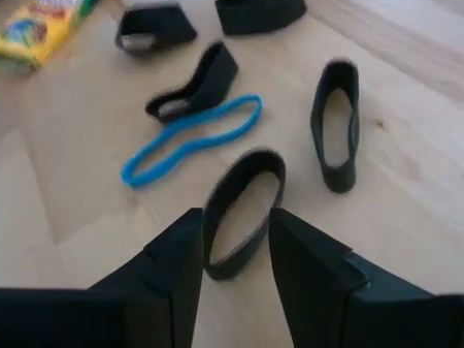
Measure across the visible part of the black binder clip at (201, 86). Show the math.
Actual size ≈ 5.2 cm
Endpoints: (162, 122), (233, 58)
Size in the image = sqrt((233 - 162)^2 + (122 - 58)^2) = 96 px
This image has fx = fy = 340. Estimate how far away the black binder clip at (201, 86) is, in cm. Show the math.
Depth = focal length * actual size / size in the image = 340 * 5.2 / 96 = 18.4 cm
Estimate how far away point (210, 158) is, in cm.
16.7
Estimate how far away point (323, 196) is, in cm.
14.1
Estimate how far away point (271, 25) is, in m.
0.20
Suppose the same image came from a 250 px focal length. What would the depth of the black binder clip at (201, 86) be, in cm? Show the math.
Depth = focal length * actual size / size in the image = 250 * 5.2 / 96 = 13.5 cm
